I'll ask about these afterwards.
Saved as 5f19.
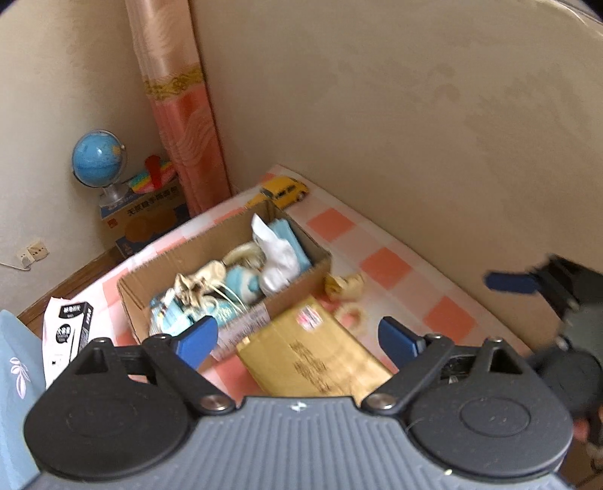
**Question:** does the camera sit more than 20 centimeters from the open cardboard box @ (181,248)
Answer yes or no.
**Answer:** yes

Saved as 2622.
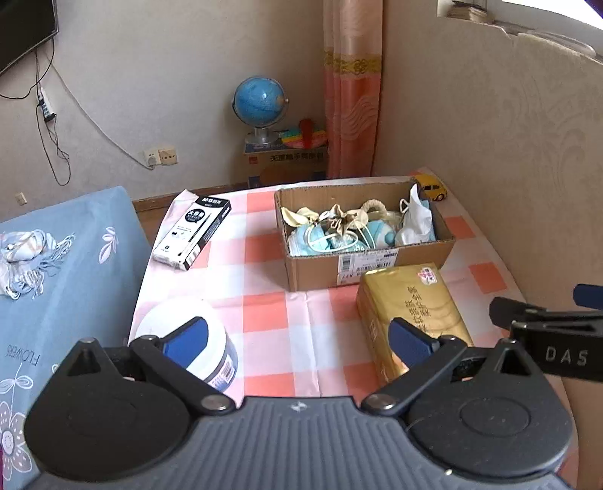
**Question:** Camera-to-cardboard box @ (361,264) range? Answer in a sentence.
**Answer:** I'd estimate 33.0 centimeters.

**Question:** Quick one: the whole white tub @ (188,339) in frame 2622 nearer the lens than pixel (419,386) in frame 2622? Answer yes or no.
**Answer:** no

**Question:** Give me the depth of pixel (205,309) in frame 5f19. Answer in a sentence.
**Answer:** It's roughly 29.7 centimeters from the lens.

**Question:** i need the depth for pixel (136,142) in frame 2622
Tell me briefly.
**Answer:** Around 112.2 centimeters.

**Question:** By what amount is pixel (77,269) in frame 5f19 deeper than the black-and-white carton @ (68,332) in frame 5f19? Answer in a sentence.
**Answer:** Pixel (77,269) in frame 5f19 sits 73.0 centimeters further back.

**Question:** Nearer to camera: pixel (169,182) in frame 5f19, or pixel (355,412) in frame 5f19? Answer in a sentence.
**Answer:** Pixel (355,412) in frame 5f19 is closer to the camera.

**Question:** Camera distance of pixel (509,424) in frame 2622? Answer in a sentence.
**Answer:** The depth is 4.1 centimeters.

